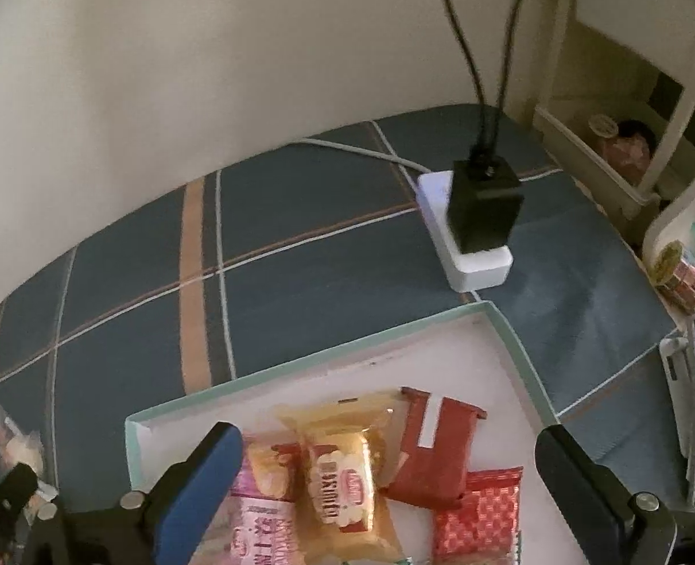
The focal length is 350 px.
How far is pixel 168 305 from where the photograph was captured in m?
0.301

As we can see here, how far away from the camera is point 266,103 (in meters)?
0.363

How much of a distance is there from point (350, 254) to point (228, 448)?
0.228 m

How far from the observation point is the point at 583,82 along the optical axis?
0.377 meters

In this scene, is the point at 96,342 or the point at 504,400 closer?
the point at 504,400

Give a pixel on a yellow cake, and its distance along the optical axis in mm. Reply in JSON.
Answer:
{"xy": [343, 486], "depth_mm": 162}

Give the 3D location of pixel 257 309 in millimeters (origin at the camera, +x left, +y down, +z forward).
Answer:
(74, 21, 286)

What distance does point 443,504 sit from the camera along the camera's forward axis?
0.162 m

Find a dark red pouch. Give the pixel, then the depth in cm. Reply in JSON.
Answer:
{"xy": [435, 457], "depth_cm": 17.6}

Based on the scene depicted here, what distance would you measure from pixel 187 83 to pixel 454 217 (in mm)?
312

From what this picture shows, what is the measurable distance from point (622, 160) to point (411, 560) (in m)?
0.573

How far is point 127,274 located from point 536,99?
1.962ft

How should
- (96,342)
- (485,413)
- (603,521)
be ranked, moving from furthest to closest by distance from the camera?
1. (96,342)
2. (485,413)
3. (603,521)

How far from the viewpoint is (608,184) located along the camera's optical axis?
34.2cm

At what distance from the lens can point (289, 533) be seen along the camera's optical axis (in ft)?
0.537

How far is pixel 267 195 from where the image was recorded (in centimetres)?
36.1

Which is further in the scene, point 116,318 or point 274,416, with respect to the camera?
point 116,318

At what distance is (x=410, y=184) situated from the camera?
34.5 centimetres

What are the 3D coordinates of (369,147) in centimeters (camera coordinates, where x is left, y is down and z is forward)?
(-2.3, -15.6, 38.6)
